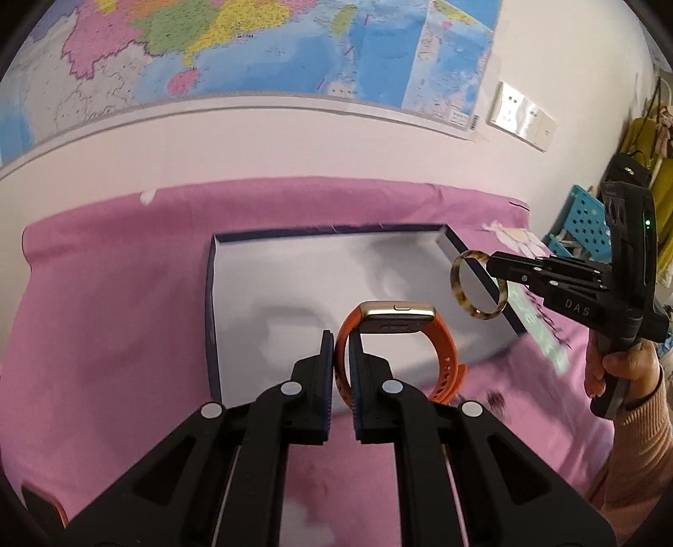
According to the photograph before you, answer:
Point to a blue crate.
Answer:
(585, 223)

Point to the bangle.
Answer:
(458,287)

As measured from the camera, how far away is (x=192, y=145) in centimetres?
24.6

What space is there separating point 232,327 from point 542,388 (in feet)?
1.10

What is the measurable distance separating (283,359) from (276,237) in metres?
0.13

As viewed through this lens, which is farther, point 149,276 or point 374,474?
point 149,276

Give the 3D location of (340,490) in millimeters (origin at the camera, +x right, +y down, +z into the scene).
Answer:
(1, 150, 130)

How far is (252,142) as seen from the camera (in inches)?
10.73

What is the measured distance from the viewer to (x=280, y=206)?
324mm

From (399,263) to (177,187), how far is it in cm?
29.3

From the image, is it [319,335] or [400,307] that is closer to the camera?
[400,307]

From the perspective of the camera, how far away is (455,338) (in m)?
0.24

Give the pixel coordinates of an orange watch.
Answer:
(394, 327)

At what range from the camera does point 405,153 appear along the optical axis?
0.35 metres

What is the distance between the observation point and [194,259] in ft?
0.83

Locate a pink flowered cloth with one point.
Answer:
(106, 295)

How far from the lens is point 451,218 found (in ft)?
1.45

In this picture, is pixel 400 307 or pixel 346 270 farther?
pixel 346 270

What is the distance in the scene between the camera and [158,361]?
16.6cm

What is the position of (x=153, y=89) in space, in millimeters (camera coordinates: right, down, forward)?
(-204, -200, 175)

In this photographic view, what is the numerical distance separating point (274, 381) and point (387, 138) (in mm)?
328
